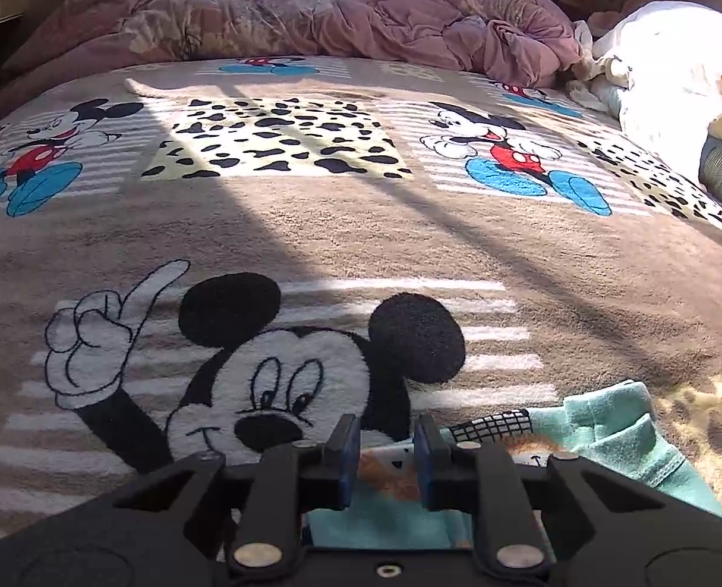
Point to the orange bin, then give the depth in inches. I don't see an orange bin.
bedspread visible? Yes.
